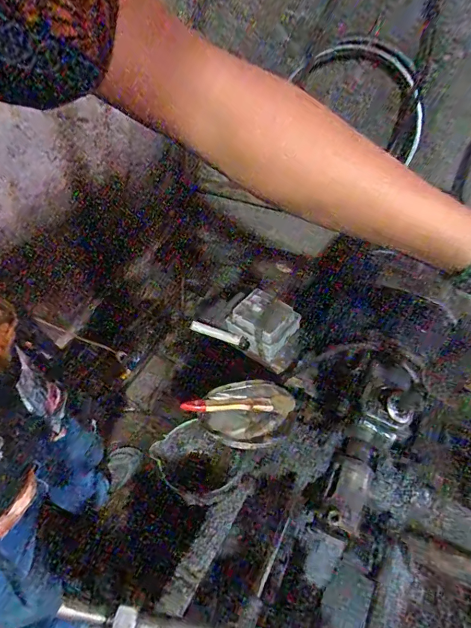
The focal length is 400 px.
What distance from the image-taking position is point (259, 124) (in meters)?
0.29

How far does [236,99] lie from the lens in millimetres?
283

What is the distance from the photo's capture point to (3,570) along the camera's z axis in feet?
1.50

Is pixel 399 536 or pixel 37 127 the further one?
pixel 399 536

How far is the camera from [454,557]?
548mm

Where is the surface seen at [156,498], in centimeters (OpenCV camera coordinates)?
(-11.9, 27.8, 60.8)

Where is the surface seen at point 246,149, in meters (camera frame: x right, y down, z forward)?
(0.009, -0.130, 0.318)

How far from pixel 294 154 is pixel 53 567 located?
543 mm

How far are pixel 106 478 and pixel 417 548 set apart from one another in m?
0.46

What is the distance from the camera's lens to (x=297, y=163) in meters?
0.30

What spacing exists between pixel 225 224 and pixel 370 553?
509mm

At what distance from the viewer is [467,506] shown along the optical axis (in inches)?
21.81

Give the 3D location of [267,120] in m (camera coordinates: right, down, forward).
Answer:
(0.023, -0.136, 0.284)

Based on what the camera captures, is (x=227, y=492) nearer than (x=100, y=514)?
No

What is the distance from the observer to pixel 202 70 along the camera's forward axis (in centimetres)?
27.9

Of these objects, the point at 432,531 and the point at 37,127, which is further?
the point at 432,531

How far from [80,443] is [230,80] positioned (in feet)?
1.71

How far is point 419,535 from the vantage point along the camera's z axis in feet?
1.86

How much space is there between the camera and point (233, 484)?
0.62 metres

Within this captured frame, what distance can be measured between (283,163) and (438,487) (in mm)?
514

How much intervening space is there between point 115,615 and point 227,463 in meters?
0.34
